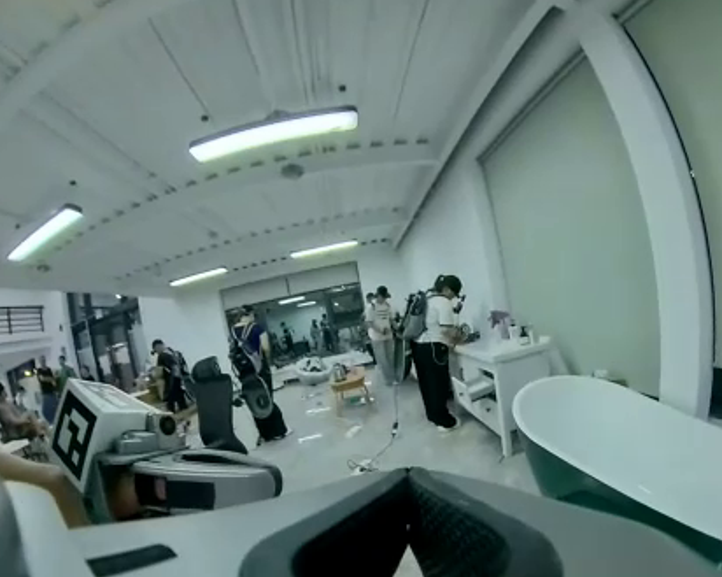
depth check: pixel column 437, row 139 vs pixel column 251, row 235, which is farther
pixel column 251, row 235

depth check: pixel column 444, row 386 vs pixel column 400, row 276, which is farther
pixel column 400, row 276

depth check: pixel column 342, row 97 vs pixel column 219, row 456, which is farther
pixel column 342, row 97

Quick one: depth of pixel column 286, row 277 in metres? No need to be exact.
about 4.8 m

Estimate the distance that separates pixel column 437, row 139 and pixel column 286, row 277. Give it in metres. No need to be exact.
about 3.3 m

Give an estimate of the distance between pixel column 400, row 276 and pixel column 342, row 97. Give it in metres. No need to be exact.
about 3.1 m

